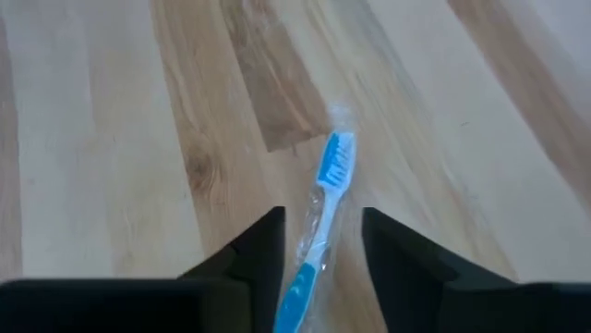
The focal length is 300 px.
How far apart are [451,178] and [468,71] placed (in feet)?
0.208

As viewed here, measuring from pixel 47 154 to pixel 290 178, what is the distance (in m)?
0.136

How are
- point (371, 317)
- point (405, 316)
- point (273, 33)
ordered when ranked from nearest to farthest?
1. point (405, 316)
2. point (371, 317)
3. point (273, 33)

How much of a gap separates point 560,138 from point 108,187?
23.3cm

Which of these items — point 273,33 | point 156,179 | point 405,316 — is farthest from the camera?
point 273,33

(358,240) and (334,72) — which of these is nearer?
(358,240)

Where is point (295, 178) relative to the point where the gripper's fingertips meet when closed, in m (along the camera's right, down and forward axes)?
(-0.010, -0.013, 0.042)

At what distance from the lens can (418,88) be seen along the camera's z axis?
6.42 inches

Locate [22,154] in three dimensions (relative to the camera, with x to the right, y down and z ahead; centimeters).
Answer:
(-15.2, -0.8, 16.6)

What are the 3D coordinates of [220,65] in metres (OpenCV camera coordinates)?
(-0.044, -0.060, 0.176)

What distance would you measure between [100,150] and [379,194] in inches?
5.95

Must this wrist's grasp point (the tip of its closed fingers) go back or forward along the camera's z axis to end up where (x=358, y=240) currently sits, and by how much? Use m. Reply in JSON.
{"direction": "forward", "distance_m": 0.031}

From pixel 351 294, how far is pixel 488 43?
0.514 feet

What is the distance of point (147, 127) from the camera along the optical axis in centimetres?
16.6

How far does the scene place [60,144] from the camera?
0.545ft

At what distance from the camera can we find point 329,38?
0.177 m

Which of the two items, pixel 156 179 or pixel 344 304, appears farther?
pixel 156 179

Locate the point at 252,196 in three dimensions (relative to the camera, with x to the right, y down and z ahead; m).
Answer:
(-0.021, 0.014, 0.150)

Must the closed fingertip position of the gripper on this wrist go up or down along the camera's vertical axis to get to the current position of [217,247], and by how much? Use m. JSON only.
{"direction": "down", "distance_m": 0.020}

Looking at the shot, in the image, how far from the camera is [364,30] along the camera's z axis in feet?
0.582

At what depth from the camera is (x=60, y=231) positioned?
0.494 ft

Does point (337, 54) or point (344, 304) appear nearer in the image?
point (344, 304)

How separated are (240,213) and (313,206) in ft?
0.118

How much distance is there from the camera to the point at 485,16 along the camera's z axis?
0.175 meters

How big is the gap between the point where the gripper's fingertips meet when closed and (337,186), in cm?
3.8

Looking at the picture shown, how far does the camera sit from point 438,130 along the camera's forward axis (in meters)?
0.155

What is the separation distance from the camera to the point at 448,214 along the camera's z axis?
0.464 ft
